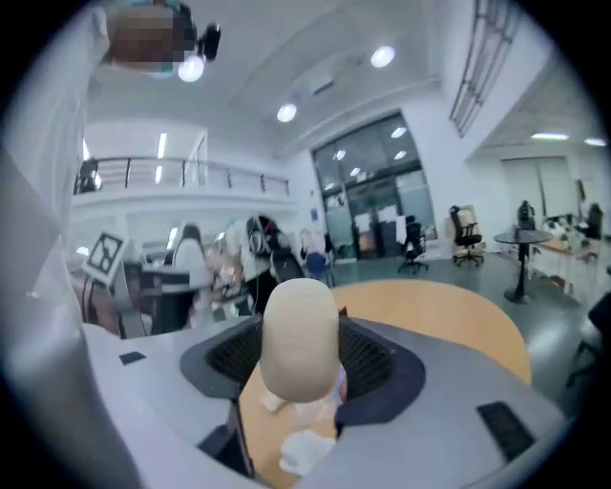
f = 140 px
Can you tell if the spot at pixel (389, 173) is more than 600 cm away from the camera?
No
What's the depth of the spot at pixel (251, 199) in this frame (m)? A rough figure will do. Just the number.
4.03
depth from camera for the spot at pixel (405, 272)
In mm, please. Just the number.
2619
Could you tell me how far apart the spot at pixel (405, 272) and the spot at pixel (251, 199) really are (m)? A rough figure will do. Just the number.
4.38
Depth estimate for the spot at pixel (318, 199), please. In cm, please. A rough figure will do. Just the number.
491
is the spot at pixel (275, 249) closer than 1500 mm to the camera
Yes
